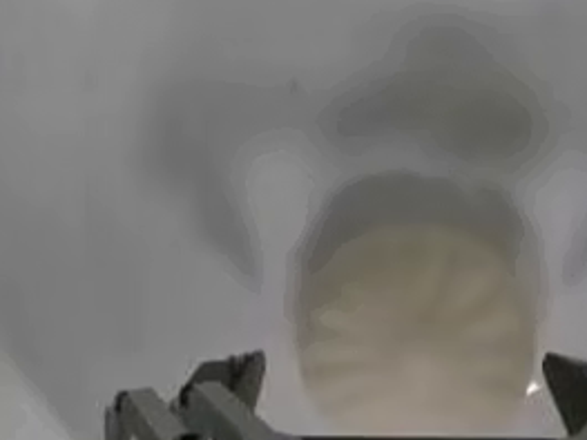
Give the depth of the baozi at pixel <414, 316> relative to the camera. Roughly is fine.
25 centimetres or so.
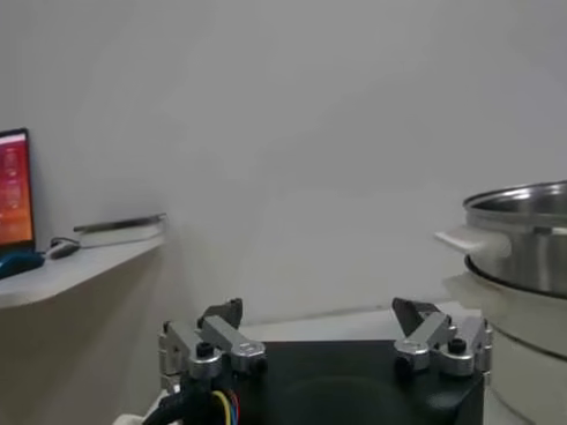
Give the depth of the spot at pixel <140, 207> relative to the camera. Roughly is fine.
75 centimetres or so.
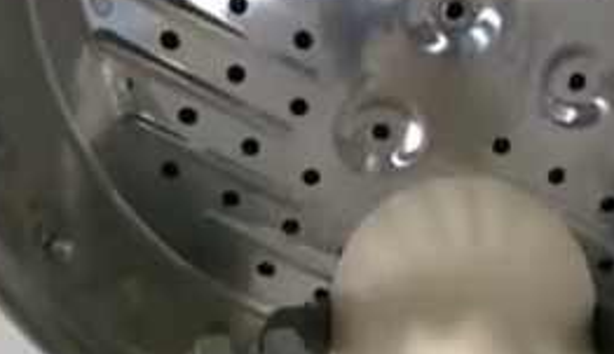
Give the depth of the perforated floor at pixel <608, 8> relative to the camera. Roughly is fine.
24 centimetres or so.
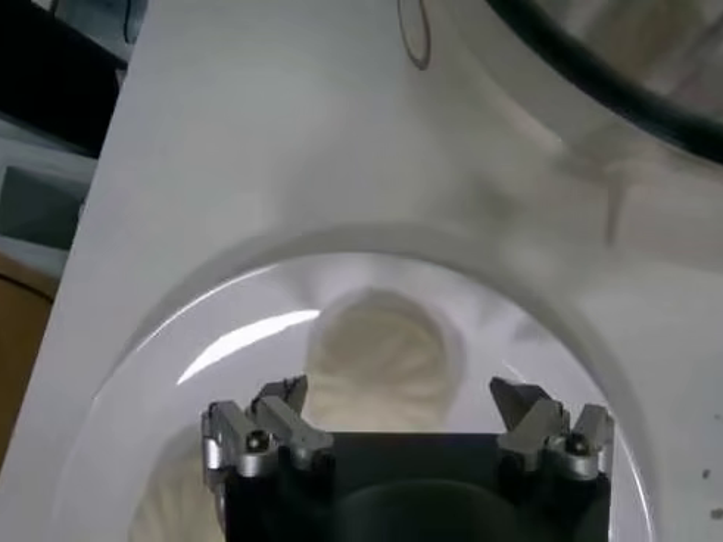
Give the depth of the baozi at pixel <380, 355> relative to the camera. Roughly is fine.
27 centimetres or so.
